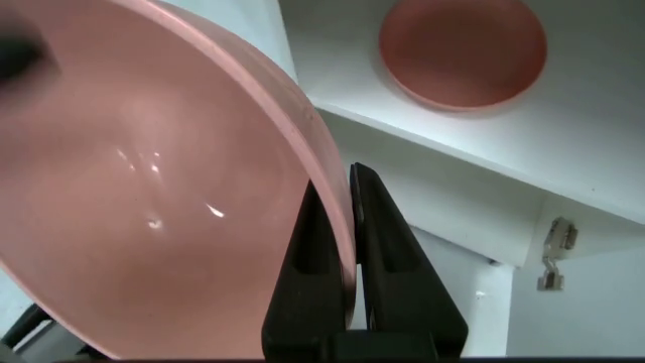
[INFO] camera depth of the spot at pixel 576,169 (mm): 294
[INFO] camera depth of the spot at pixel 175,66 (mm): 127
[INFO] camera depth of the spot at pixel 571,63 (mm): 324
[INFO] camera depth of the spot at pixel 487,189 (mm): 548
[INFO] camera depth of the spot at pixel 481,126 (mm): 318
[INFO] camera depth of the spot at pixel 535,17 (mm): 306
